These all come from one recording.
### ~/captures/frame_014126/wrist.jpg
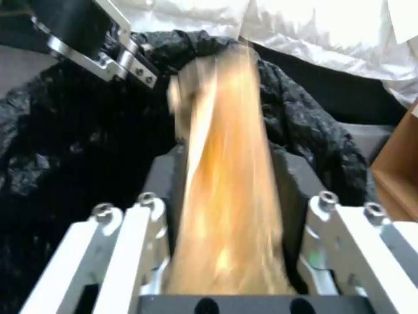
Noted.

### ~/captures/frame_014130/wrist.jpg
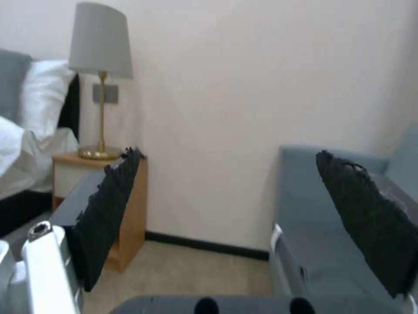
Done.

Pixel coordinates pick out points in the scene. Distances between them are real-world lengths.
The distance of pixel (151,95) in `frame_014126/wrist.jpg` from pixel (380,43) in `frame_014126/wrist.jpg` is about 0.720 m.
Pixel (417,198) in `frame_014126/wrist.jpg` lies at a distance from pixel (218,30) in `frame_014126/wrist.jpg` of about 0.922 m.
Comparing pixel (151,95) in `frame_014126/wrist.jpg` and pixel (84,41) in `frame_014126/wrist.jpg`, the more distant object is pixel (151,95) in `frame_014126/wrist.jpg`.
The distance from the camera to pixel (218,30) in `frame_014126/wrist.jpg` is 0.497 m.
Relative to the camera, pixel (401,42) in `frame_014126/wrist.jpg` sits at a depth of 0.561 m.
